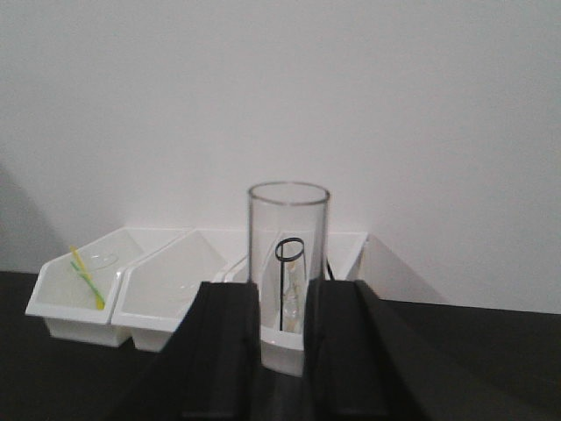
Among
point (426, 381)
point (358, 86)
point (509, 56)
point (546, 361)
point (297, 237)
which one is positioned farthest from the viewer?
point (358, 86)

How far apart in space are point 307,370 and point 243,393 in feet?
0.083

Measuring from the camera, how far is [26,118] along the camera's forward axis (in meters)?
0.857

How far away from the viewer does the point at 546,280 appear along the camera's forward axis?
604 mm

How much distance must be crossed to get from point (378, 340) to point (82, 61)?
2.712ft

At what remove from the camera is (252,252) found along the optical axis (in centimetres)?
13.3

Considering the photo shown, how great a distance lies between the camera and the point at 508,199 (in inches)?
23.46

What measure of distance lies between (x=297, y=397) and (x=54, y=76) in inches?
32.87

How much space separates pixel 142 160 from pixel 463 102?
1.760ft

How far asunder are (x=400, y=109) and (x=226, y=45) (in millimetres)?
283

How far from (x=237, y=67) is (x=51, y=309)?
0.454 m

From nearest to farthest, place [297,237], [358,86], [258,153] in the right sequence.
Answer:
[297,237] < [358,86] < [258,153]

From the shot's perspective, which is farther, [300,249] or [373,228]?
[373,228]

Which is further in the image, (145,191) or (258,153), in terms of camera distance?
(145,191)

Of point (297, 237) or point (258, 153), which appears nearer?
point (297, 237)

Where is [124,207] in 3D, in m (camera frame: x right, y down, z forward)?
(-0.297, 0.020, 0.832)

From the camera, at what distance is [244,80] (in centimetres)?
68.4

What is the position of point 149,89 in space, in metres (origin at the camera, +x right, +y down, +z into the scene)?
(-0.224, -0.183, 0.747)

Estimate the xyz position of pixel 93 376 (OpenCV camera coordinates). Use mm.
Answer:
(-243, 232, 569)

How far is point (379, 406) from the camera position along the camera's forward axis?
0.074 metres

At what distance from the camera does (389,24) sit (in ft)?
1.953

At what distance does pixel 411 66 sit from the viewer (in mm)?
598

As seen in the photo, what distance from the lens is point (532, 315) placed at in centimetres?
61.0
